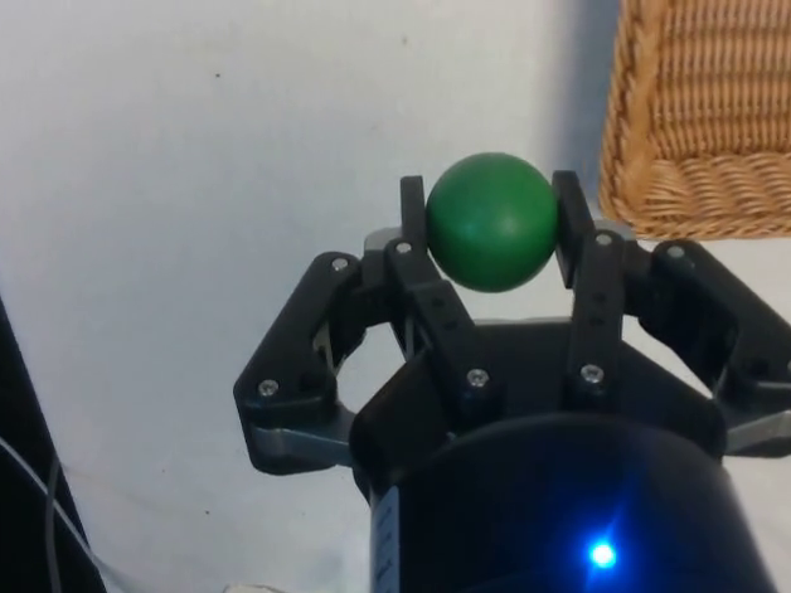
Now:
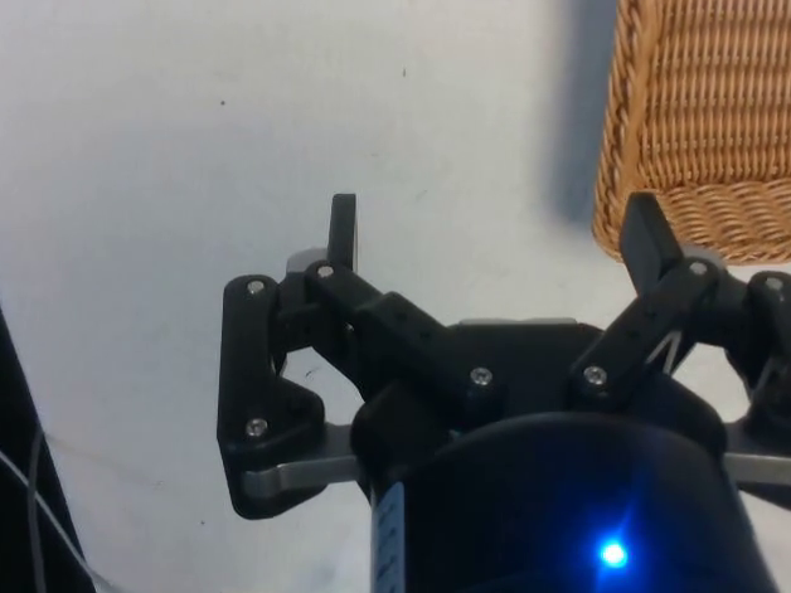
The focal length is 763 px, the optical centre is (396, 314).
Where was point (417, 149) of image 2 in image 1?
[418, 122]
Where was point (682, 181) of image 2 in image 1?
[695, 152]
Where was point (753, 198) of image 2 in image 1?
[771, 169]
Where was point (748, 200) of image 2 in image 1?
[765, 172]
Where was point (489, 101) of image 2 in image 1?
[492, 70]
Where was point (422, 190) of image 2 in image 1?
[424, 166]
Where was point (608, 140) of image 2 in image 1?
[614, 106]
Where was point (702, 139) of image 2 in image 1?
[716, 107]
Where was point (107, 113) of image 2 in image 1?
[101, 89]
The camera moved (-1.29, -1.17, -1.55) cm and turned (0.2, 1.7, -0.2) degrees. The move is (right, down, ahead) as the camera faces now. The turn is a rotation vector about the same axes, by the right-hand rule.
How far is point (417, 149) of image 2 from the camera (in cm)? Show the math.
Match in image 1: (418, 122)
Lens distortion: small
Without the rotation = (418, 122) rotated by (-0.2, -1.7, 0.2) degrees = (396, 125)
Parallax in y = 125 − 149 = -24 px
Pixels from centre = 125 − 314 = -189 px
Depth = (focal length × move down − pixels from centre × move ahead) ÷ parallax = (763 × (-1.17) − (-189) × (-1.55)) ÷ (-24) = (-892.71 − 292.95) ÷ (-24) = -1185.66 ÷ (-24) = 49.4 cm
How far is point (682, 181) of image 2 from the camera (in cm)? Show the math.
Match in image 1: (695, 152)
Lens distortion: small
Without the rotation = (695, 152) rotated by (-0.2, -1.7, 0.2) degrees = (670, 158)
Parallax in y = 158 − 181 = -23 px
Pixels from centre = 158 − 314 = -156 px
Depth = (focal length × move down − pixels from centre × move ahead) ÷ parallax = (763 × (-1.17) − (-156) × (-1.55)) ÷ (-23) = (-892.71 − 241.8) ÷ (-23) = -1134.51 ÷ (-23) = 49.3 cm
